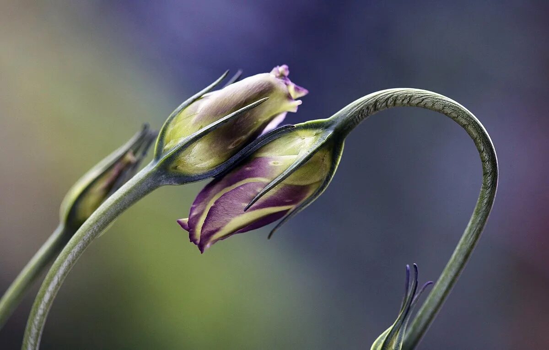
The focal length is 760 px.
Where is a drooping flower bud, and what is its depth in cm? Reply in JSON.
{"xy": [265, 186], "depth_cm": 12.8}
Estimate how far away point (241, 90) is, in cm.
13.1
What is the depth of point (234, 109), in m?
0.131
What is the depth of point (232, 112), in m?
0.131
